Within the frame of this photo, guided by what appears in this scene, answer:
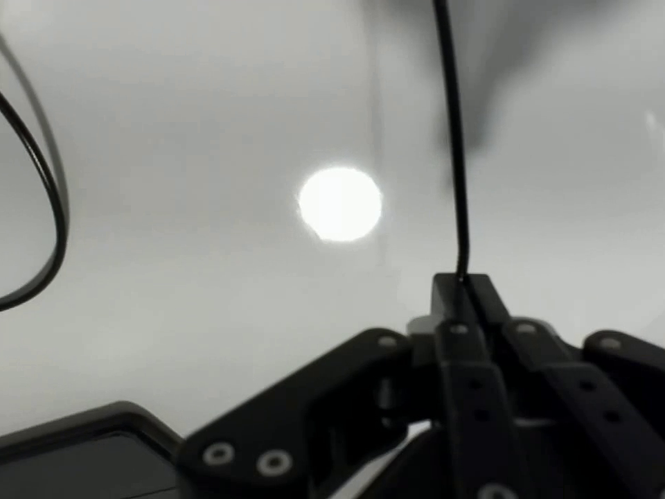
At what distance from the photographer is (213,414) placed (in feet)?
1.041

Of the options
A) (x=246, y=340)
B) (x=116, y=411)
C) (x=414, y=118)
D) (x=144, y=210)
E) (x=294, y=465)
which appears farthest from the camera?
(x=116, y=411)

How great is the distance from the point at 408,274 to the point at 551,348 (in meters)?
0.123

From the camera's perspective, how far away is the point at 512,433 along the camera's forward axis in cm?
8.1

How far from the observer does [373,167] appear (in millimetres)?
201

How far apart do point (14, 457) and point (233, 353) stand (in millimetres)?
167

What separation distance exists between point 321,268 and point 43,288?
130 mm

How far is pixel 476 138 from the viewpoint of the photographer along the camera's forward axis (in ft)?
0.623

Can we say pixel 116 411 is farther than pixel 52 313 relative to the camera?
Yes

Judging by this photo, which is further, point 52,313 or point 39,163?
point 52,313

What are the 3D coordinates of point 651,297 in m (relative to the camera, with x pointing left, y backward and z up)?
(-0.158, -0.239, -0.024)

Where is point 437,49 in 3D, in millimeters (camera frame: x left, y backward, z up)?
(-36, -170, 68)

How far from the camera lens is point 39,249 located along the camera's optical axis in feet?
0.771

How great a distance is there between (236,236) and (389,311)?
84mm

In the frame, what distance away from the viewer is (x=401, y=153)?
19.6 cm

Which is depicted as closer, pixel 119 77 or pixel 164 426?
pixel 119 77

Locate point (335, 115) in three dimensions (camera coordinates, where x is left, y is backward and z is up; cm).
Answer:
(-0.1, -18.7, 4.9)

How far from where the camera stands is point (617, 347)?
112 millimetres

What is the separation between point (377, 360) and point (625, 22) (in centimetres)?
14.0

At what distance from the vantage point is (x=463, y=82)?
0.579 ft

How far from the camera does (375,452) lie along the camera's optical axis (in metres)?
0.116

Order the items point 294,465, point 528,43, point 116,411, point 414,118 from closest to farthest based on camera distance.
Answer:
point 294,465, point 528,43, point 414,118, point 116,411

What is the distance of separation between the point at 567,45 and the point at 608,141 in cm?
4.4
